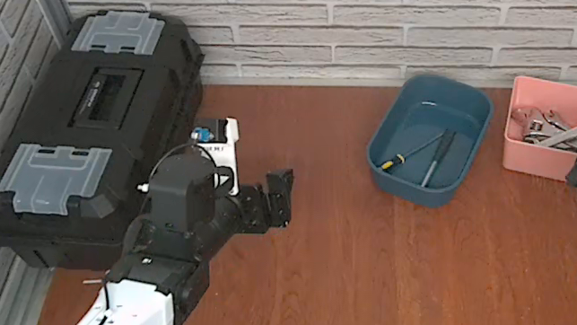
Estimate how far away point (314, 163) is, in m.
1.11
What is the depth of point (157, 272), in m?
0.62
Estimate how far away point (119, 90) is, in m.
0.98
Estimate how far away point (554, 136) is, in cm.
110.9
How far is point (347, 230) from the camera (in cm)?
103.3
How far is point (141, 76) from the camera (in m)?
0.99
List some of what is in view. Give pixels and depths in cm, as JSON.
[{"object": "black yellow screwdriver", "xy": [397, 158], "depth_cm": 110.4}, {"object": "black tool in teal bin", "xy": [439, 138], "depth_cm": 114.5}]
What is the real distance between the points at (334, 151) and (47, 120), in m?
0.45
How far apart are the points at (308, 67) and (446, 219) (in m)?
0.42
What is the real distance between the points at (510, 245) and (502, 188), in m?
0.11
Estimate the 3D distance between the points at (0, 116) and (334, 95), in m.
0.54
